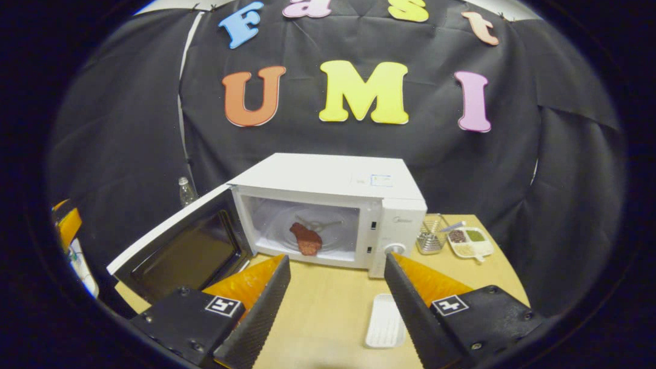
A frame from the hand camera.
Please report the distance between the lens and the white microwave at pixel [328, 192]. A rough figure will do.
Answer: Depth: 36 cm.
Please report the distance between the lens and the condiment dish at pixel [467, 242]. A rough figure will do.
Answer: Depth: 49 cm.
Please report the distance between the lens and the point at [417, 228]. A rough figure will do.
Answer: Depth: 33 cm.
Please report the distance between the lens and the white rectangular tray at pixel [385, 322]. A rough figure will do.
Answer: Depth: 28 cm.
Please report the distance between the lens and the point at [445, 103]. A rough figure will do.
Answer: Depth: 60 cm.
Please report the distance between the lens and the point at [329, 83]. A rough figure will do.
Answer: Depth: 69 cm.
